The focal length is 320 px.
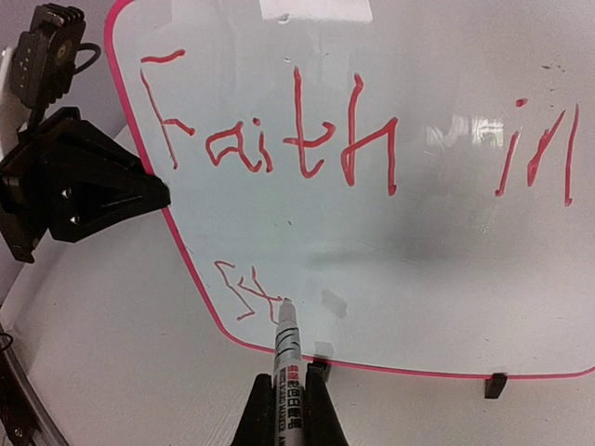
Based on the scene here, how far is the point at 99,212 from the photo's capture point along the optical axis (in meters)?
0.180

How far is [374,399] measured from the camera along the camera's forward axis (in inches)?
9.68

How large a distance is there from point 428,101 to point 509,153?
0.042m

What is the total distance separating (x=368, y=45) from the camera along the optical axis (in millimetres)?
103

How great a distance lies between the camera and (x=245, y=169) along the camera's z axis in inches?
6.09

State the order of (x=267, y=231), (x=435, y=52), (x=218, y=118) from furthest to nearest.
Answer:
(x=267, y=231) > (x=218, y=118) > (x=435, y=52)

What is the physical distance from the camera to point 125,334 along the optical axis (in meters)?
0.330

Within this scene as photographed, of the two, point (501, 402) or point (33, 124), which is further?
point (501, 402)

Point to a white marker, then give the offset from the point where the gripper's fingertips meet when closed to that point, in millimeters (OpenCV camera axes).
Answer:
[285, 344], offset (-4, -5, 22)

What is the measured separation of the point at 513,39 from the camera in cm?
8.3

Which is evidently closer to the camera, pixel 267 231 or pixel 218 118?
pixel 218 118

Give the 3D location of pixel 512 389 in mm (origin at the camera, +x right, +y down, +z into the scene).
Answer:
(200, 150, 214)

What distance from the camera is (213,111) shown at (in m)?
0.139

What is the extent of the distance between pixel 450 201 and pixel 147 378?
335 mm

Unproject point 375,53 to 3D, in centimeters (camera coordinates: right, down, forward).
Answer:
(3.1, -6.3, 10.4)

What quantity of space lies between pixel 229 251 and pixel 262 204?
48 millimetres

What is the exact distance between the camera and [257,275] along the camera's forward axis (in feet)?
0.668

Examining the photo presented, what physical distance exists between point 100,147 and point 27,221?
64 mm
